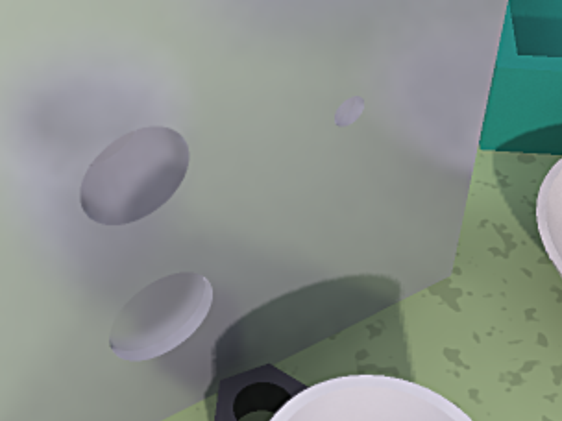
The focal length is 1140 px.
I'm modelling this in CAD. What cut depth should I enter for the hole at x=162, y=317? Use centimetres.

about 0.4 cm

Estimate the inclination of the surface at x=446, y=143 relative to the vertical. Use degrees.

about 0°

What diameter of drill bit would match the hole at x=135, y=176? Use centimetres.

about 2.7 cm

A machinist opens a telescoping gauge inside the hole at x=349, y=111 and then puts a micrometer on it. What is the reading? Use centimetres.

about 0.9 cm

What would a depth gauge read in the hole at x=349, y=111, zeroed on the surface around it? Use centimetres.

about 0.3 cm

